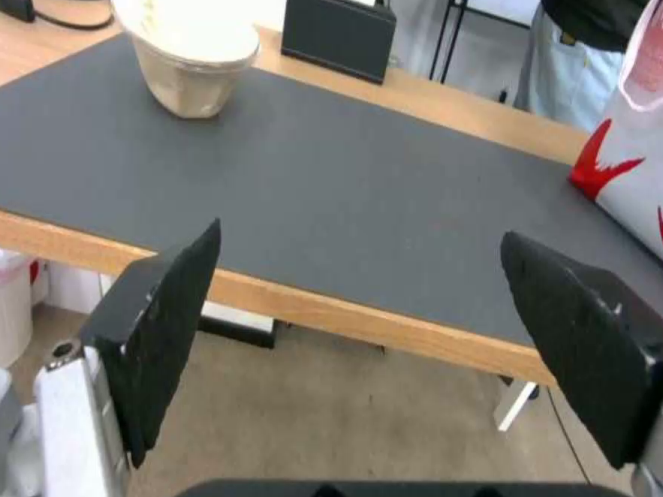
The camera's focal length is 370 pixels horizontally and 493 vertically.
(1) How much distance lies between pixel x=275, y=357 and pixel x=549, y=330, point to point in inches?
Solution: 50
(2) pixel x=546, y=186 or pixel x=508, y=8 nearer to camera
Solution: pixel x=546, y=186
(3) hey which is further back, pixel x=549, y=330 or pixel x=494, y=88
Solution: pixel x=494, y=88
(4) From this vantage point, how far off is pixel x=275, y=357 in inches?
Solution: 52
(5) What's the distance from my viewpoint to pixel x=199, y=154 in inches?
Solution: 14
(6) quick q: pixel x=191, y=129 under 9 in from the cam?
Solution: No.
